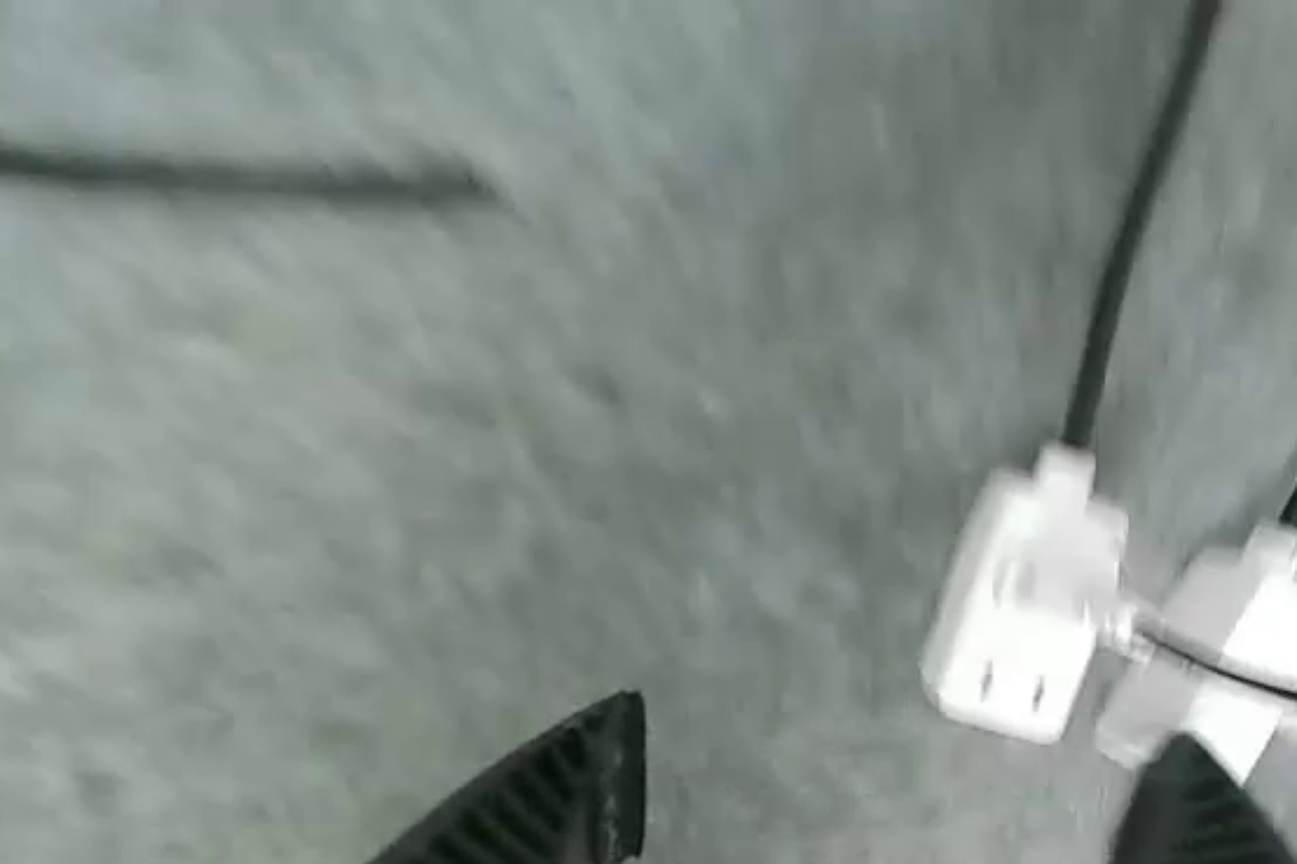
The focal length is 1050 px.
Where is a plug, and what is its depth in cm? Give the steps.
Position in the image: (1035, 567)
Opposite edges: (987, 728), (1075, 451)
Apparent size = sqrt((1075 - 987)^2 + (728 - 451)^2) = 291 px
Physical size: about 6.4 cm
Depth = focal length * physical size / apparent size = 1050 * 6.4 / 291 = 23.1 cm
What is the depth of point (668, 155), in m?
0.212
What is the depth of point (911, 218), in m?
0.218
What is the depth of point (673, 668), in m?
0.240
